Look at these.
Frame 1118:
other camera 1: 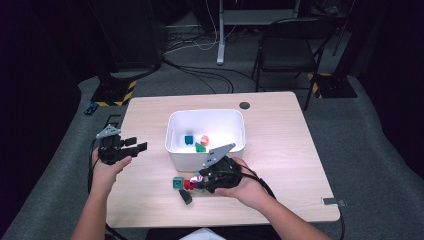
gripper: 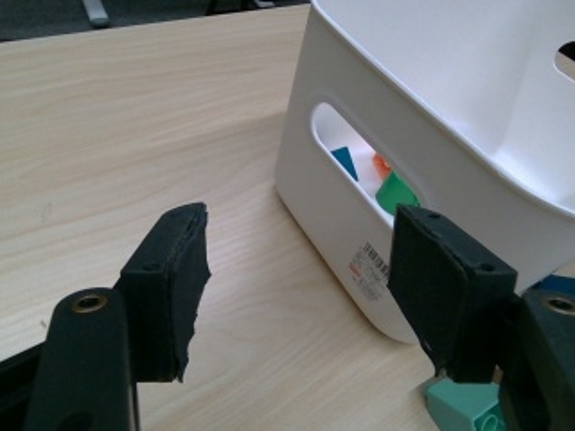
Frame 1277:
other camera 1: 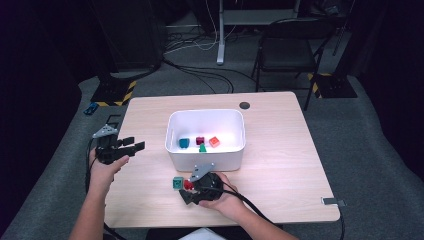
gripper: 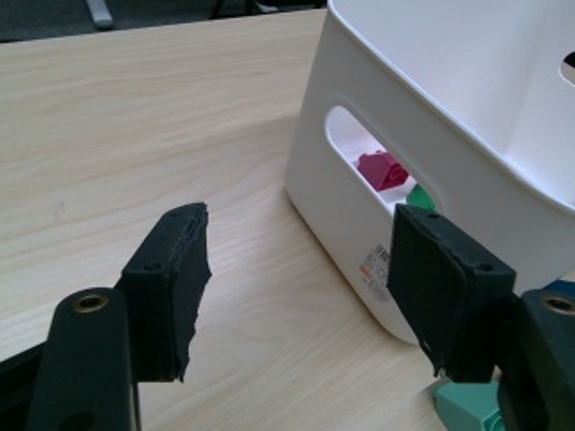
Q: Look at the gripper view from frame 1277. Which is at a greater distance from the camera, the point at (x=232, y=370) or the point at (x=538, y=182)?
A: point at (x=538, y=182)
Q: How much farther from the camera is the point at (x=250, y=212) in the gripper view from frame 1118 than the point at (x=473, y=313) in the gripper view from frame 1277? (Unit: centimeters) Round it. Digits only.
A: 22
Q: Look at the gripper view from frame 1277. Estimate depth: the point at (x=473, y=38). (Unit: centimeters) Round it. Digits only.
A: 33
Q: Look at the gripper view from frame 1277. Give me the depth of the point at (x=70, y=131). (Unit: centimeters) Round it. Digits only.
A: 30
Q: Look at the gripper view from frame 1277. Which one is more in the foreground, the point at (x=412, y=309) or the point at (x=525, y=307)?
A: point at (x=525, y=307)
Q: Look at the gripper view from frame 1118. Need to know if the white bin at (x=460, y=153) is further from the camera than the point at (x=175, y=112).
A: no
